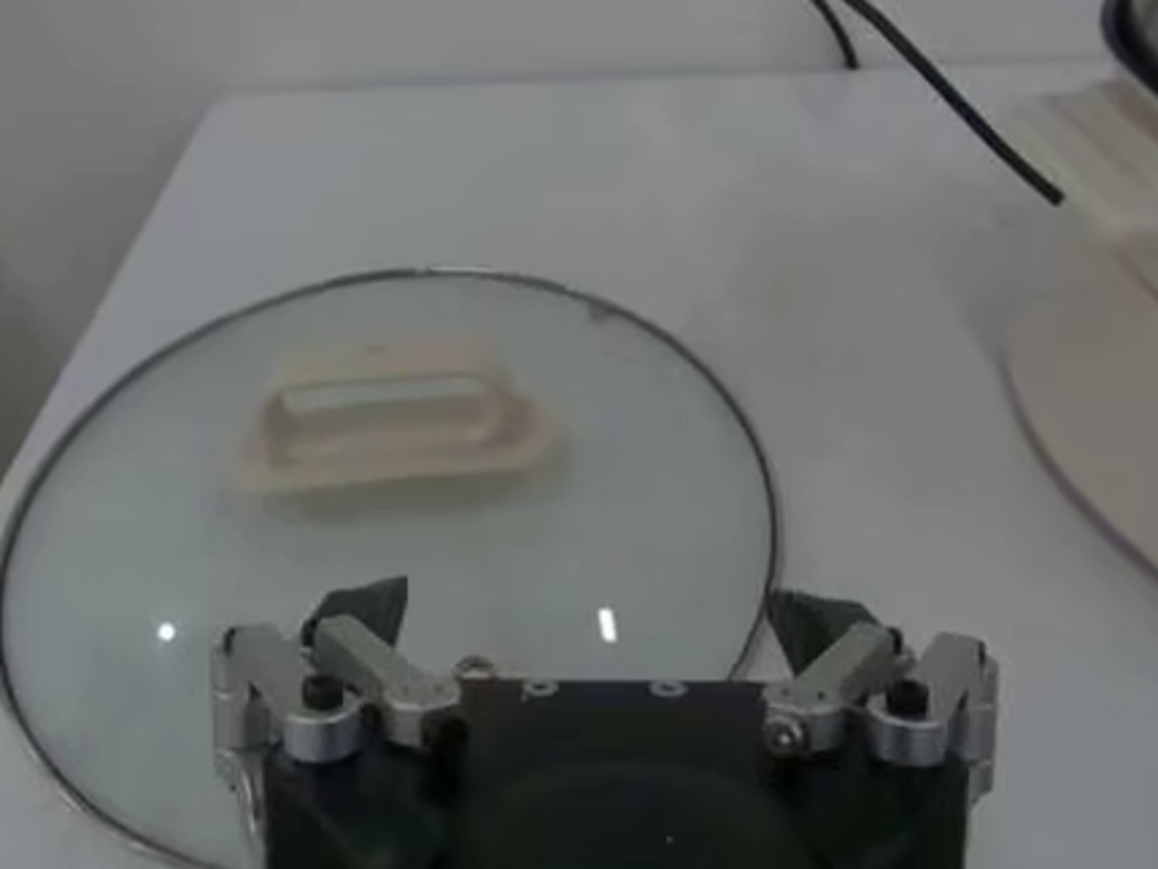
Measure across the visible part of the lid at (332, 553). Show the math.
Physical span ≈ 27.7 cm
Opposite edges: (1, 685), (726, 397)
Span in the image = sqrt((726 - 1)^2 + (685 - 397)^2) = 780 px
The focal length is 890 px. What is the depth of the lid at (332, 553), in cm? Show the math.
Distance = focal length * physical span / span in the image = 890 * 27.7 / 780 = 31.6 cm
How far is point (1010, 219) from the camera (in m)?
0.474
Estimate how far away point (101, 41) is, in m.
0.572
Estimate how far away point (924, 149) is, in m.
0.536
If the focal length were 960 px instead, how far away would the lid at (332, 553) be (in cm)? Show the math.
Distance = focal length * physical span / span in the image = 960 * 27.7 / 780 = 34.1 cm
